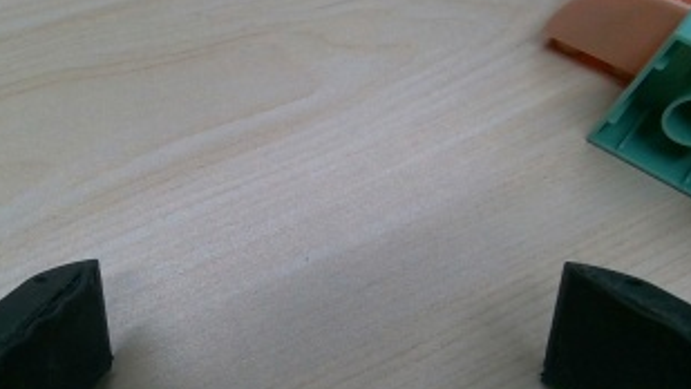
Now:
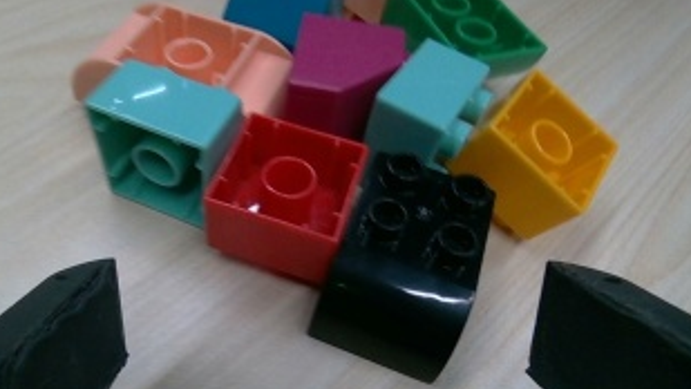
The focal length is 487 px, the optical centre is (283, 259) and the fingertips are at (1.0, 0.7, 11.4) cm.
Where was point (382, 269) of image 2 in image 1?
out of view
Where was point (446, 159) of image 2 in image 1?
out of view
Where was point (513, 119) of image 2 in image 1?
out of view
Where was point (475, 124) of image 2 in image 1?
out of view
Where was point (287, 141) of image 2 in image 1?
out of view
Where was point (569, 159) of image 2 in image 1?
out of view
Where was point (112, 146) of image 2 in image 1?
[644, 90]
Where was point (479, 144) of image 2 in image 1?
out of view
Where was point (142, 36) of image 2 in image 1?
out of view
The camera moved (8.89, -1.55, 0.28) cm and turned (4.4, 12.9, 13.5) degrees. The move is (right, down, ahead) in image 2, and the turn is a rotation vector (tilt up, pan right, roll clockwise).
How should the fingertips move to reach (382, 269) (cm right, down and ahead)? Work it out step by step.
Same point in image 1: out of view, so can't triangulate
Depth by eye ≈ 10.7 cm
Right of the camera = (x - centre x) · depth / focal length = (382 - 283) · 10.7 / 487 = 2.2 cm
Down from the camera = (y - centre y) · depth / focal length = (269 - 259) · 10.7 / 487 = 0.2 cm
From the fingertips = (right, down, depth) - fingertips = (2.2, 0.2, 10.7) - (1.0, 0.7, 11.4) = (1.2, -0.5, -0.7) cm
Would closing now pinch that exact spot? yes
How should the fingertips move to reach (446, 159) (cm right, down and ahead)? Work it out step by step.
Same point in image 1: out of view, so can't triangulate
Depth by eye ≈ 13.3 cm
Right of the camera = (x - centre x) · depth / focal length = (446 - 283) · 13.3 / 487 = 4.5 cm
Down from the camera = (y - centre y) · depth / focal length = (159 - 259) · 13.3 / 487 = -2.7 cm
From the fingertips = (right, down, depth) - fingertips = (4.5, -2.7, 13.3) - (1.0, 0.7, 11.4) = (3.5, -3.4, 1.9) cm
Would closing now pinch that exact spot? no
